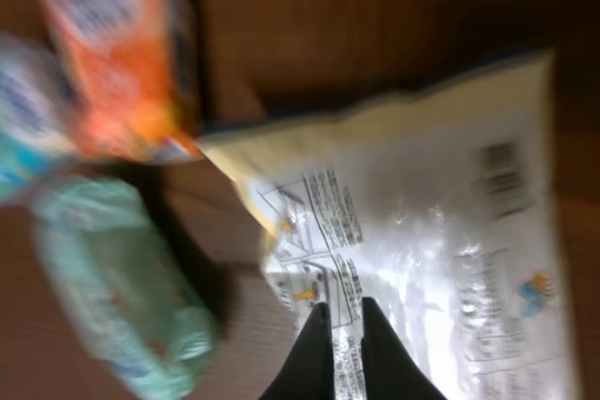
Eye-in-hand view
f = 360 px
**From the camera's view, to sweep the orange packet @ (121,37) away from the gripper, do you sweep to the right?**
no

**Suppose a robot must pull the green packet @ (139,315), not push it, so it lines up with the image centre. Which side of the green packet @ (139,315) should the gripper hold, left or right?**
right

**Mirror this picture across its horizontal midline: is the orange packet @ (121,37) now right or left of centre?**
left

